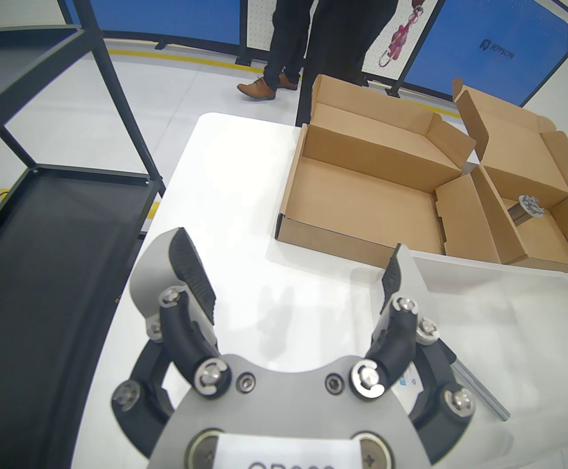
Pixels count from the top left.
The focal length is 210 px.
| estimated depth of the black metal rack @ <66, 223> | 0.479 metres |
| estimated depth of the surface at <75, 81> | 1.345 metres |
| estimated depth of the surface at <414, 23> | 1.450 metres |
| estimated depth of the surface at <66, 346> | 0.360 metres |
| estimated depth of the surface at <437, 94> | 1.851 metres |
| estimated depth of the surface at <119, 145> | 1.113 metres |
